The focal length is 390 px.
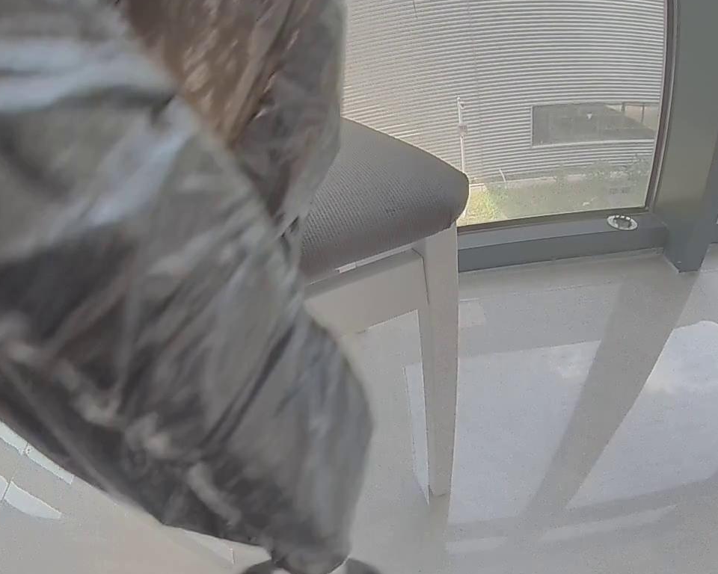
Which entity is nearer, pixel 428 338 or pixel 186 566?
pixel 428 338

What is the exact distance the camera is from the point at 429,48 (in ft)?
2.245

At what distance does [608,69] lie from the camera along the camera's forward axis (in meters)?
0.693

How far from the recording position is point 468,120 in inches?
30.22

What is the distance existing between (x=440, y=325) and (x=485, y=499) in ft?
1.084

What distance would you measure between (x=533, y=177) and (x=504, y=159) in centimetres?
8.3

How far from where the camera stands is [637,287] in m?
0.750

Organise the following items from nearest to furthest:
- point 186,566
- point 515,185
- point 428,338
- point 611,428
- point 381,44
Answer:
point 428,338 → point 186,566 → point 611,428 → point 381,44 → point 515,185

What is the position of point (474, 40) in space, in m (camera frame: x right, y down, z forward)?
(0.222, -0.463, 0.676)

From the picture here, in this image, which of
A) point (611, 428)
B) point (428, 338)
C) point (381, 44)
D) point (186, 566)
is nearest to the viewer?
point (428, 338)

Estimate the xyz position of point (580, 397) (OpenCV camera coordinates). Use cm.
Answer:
(36.7, 16.5, 57.5)

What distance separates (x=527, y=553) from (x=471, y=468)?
0.472ft

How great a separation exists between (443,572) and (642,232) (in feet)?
2.751

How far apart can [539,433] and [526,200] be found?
538mm

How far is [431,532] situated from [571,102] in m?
0.834

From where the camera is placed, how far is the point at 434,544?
0.436 meters

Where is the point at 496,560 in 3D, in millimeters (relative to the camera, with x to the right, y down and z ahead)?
(189, 336, 405)

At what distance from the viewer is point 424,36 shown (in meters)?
0.673

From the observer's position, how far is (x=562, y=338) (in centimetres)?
68.1

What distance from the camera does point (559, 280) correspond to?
0.806m

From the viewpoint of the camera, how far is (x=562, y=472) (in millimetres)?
484

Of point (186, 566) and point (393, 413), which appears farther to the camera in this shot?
point (393, 413)

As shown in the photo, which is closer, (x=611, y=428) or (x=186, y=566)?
(x=186, y=566)
